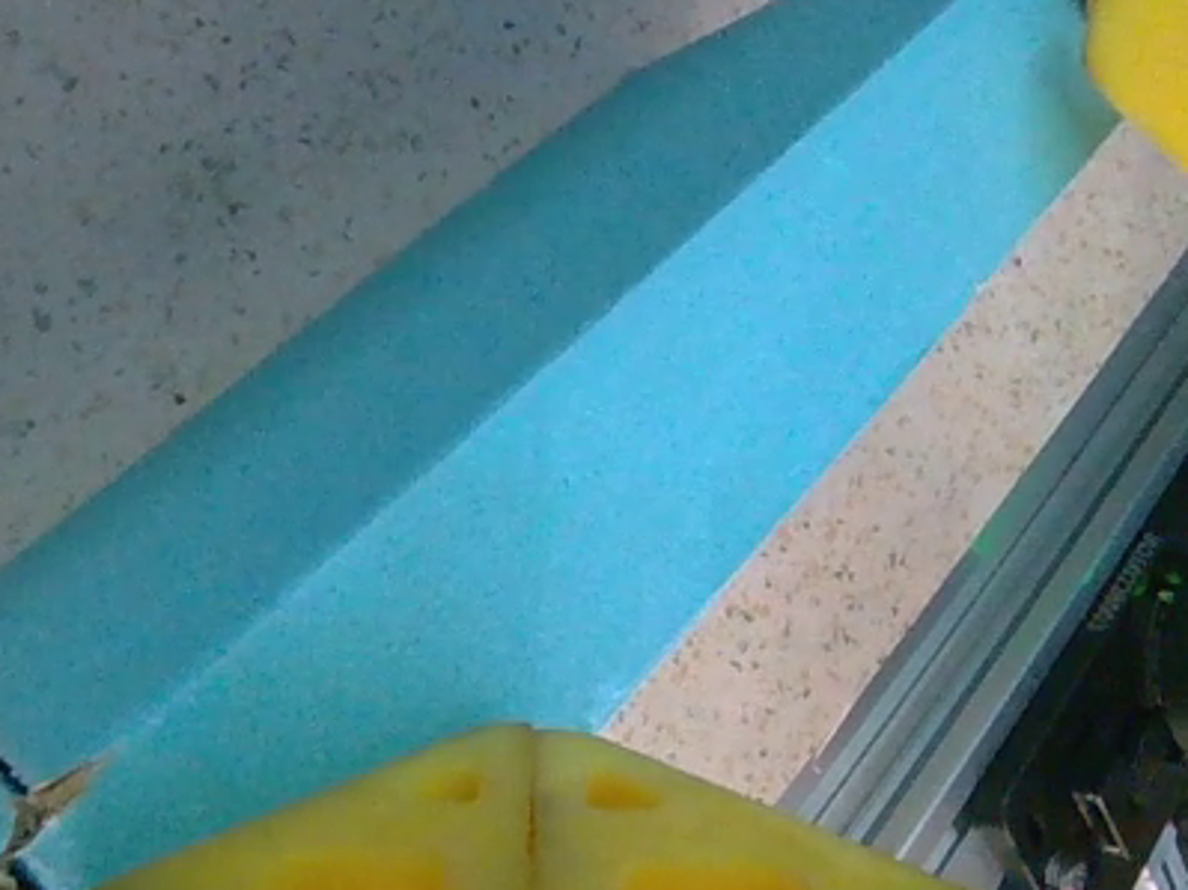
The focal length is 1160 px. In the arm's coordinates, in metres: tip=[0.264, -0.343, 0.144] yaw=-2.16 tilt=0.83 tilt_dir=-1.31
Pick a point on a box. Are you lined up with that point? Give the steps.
Box: at (635, 370)
Where the gripper would land, going straight down: (95, 635)
Gap right in the picture ≈ 0.013 m
Gap up in the picture ≈ 0.035 m
Picture right, in the arm's axes = (cos(yaw), sin(yaw)) = (cos(-2.16), sin(-2.16)) = (-0.556, -0.831)
Picture up, in the arm's axes = (-sin(yaw), cos(yaw)) = (0.831, -0.556)
Move = gap right * picture right + gap up * picture up = 0.013 * (-0.556, -0.831) + 0.035 * (0.831, -0.556) = (0.022, -0.030) m
Goal = tip + move = (0.264, -0.343) + (0.022, -0.030) = (0.286, -0.373) m
Distance to move = sqrt(0.022^2 + (-0.030)^2) = 0.037 m
Lined up (within 0.02 m)? 0.037 >= 0.02, so no
